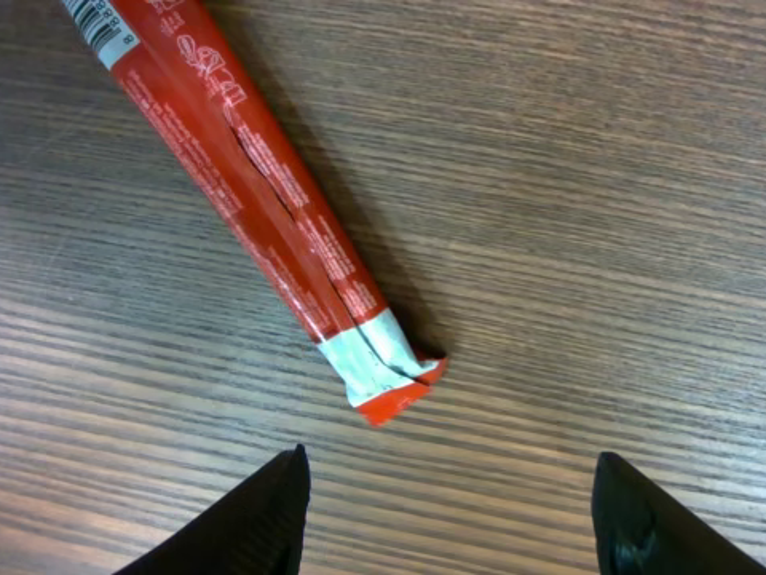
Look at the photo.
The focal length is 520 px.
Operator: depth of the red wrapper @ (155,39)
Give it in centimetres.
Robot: Approx. 11.5 cm
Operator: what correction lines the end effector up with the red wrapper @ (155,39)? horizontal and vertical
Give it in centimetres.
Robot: 6.6 cm to the left and 7.4 cm up
